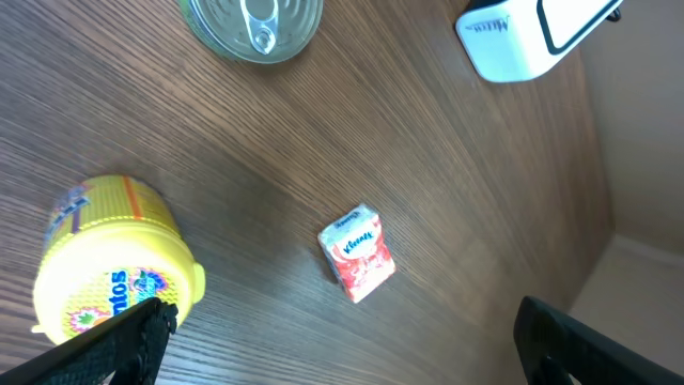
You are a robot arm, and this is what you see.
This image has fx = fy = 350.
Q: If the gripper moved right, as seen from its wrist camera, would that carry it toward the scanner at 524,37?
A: yes
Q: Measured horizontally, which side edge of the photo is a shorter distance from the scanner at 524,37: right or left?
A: right
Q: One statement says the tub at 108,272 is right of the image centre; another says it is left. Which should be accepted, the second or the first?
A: the second
